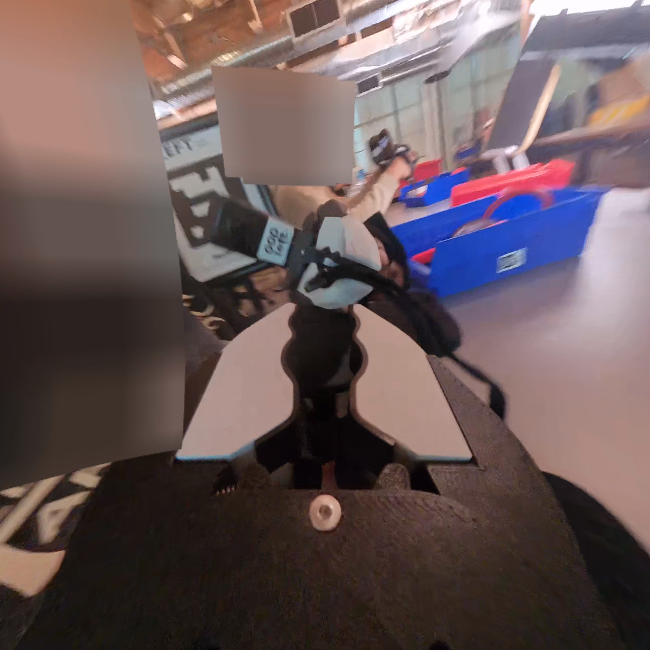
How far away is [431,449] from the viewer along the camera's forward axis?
0.214ft

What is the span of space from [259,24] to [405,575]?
569.8 cm

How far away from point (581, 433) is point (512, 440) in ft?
0.789

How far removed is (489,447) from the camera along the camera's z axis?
0.066 meters

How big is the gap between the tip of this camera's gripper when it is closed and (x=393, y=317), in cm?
27.6

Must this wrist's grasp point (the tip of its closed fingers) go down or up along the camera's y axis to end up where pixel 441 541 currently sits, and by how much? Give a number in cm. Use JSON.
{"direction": "down", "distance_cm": 4.5}

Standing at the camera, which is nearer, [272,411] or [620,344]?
[272,411]

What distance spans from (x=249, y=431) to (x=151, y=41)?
550.2 centimetres

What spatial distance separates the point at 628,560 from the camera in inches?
5.81

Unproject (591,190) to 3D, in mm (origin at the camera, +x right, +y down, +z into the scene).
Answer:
(434, -219, 444)

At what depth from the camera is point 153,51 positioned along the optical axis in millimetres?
3704

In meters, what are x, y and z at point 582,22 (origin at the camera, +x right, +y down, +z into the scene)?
(0.542, -0.638, 0.575)

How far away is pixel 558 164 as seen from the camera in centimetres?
81.0

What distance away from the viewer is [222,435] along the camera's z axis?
2.65 inches

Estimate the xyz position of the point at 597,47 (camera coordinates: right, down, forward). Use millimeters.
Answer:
(565, -576, 566)

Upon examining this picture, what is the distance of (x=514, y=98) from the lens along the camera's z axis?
103.0 cm

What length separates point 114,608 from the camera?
3.9cm

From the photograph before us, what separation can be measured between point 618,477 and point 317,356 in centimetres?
23.4

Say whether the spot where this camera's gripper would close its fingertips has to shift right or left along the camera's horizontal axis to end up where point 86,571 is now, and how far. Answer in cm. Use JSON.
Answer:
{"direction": "left", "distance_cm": 4.0}

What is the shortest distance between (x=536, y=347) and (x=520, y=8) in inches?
270.28

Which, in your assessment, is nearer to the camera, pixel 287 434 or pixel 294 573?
pixel 294 573

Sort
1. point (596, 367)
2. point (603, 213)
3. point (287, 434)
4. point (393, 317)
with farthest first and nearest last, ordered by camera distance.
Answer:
point (603, 213)
point (393, 317)
point (596, 367)
point (287, 434)

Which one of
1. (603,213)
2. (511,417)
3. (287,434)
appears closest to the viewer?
(287,434)

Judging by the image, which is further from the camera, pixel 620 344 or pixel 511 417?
pixel 620 344

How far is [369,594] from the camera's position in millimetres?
41

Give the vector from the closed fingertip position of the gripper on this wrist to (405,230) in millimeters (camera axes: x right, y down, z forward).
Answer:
(182, -207, 473)

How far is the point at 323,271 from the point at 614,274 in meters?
0.485
